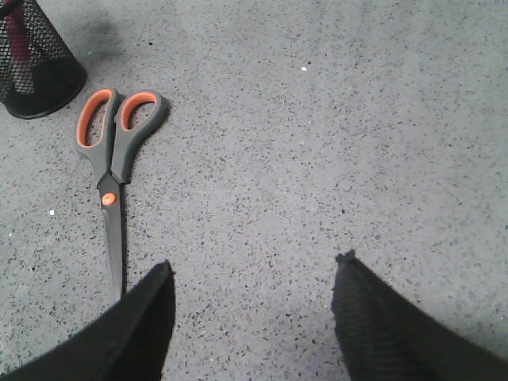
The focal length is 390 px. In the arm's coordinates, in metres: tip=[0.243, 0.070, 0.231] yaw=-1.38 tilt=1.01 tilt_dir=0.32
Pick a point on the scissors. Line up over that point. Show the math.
Scissors: at (112, 155)
Going straight down, the gripper lands at: (306, 367)
Offset right in the picture ≈ -0.137 m
Offset up in the picture ≈ 0.164 m
Picture right, in the arm's axes = (cos(yaw), sin(yaw)) = (cos(-1.38), sin(-1.38)) = (0.190, -0.982)
Picture up, in the arm's axes = (-sin(yaw), cos(yaw)) = (0.982, 0.190)
Move = offset right × picture right + offset up × picture up = -0.137 × (0.190, -0.982) + 0.164 × (0.982, 0.190) = (0.135, 0.166) m
Goal = tip + move = (0.243, 0.070) + (0.135, 0.166) = (0.378, 0.236) m
Length of the move = √(0.135² + 0.166²) = 0.214 m
Lined up to begin with (within 0.02 m)? 0.214 ≥ 0.02, so no
